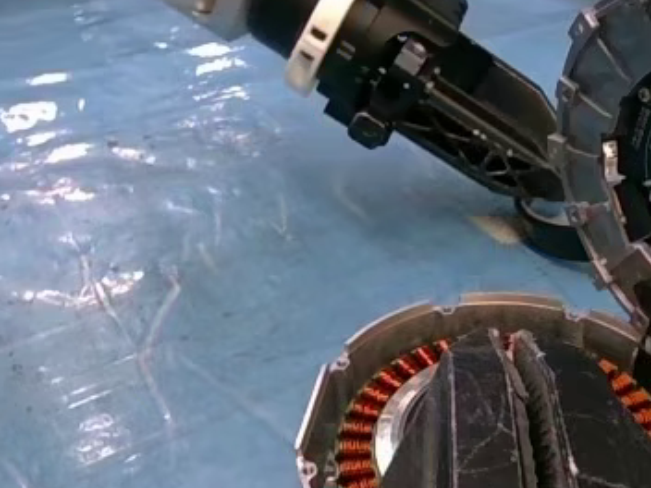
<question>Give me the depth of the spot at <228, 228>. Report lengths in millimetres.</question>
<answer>around 314 mm</answer>
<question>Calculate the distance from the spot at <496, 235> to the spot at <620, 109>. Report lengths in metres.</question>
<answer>around 0.128 m</answer>
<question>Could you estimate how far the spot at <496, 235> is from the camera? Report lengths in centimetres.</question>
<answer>around 28.5 cm</answer>
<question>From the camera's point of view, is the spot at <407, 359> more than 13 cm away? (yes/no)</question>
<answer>yes</answer>
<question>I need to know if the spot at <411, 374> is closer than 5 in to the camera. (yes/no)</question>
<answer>no</answer>
